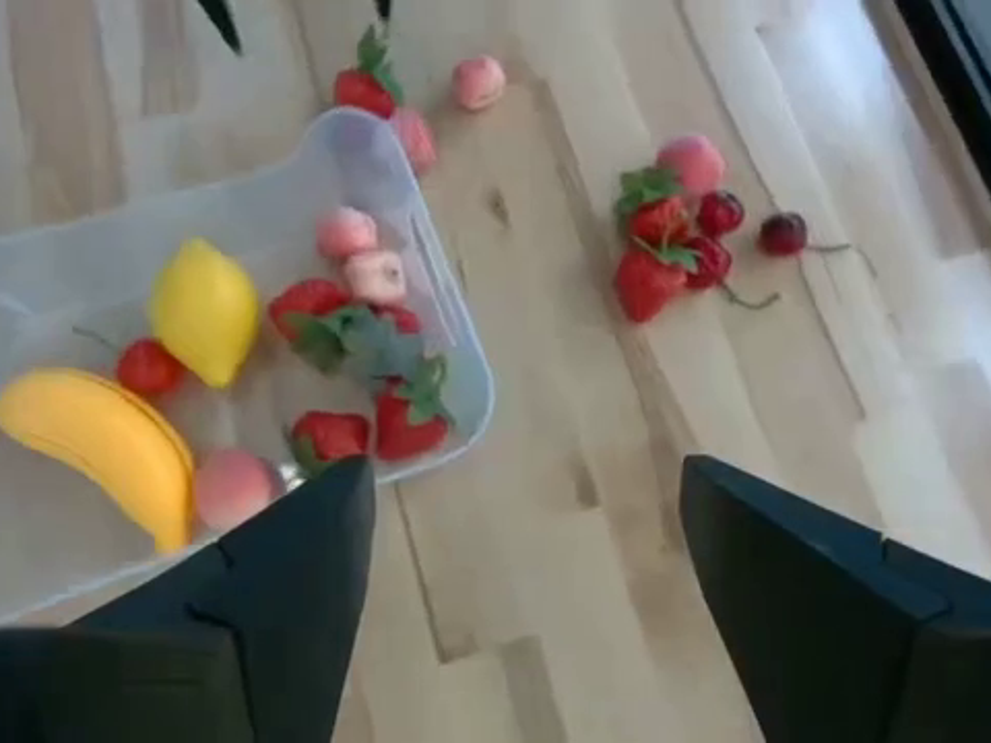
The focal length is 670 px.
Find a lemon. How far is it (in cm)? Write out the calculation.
Location: (205, 308)
Edge pixels: (160, 273), (250, 345)
Apparent size = √((250 - 160)² + (345 - 273)²) = 115 px
Physical size ≈ 4.6 cm
Depth = focal length × physical size / apparent size = 670 × 4.6 / 115 = 26.8 cm
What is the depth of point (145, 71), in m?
0.34
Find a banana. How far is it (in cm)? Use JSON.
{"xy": [91, 442], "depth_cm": 25.5}
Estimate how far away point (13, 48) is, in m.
0.33
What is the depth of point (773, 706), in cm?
8.4
